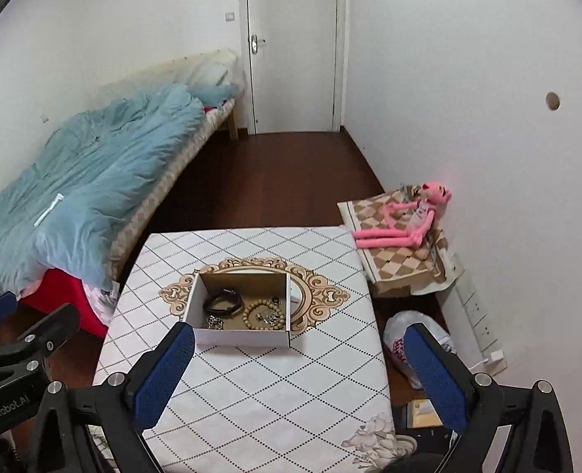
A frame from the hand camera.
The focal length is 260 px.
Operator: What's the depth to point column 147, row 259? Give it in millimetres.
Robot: Around 595 mm
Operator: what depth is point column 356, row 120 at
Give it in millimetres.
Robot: Around 1937 mm
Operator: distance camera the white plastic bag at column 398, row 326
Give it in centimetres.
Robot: Around 79.1 cm
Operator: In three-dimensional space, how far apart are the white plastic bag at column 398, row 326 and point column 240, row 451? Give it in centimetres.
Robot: Around 68.3 cm
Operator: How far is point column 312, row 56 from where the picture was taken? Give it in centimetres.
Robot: Around 193.4 cm
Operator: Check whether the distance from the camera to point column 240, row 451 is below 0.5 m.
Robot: Yes
